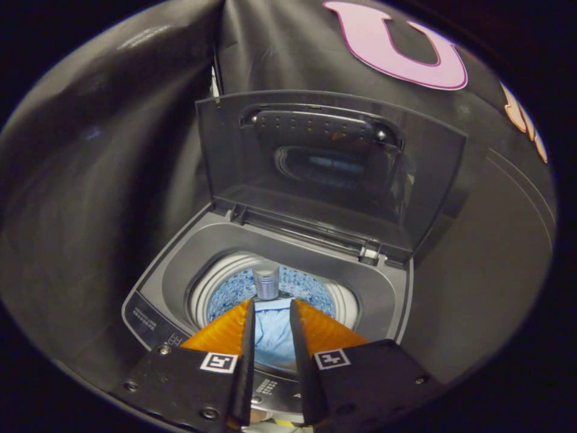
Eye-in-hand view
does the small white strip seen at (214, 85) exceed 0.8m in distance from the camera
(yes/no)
no
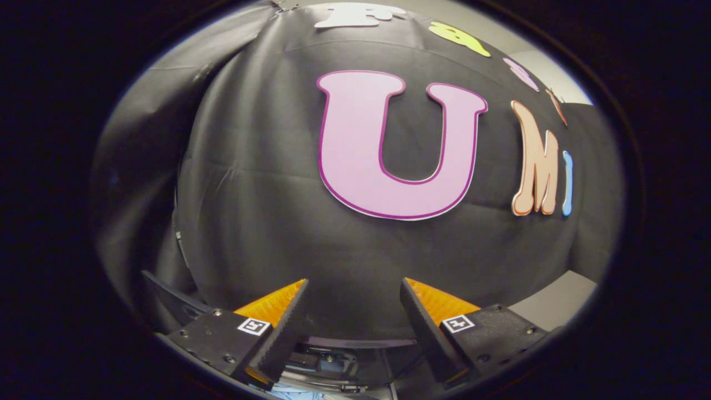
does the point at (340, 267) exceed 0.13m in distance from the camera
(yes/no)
yes
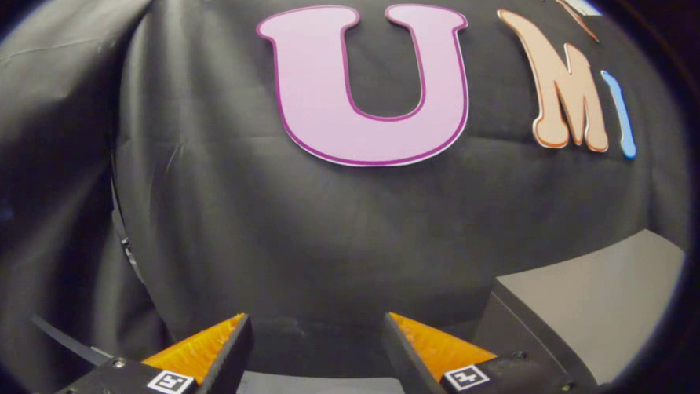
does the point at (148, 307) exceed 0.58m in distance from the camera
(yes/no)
no
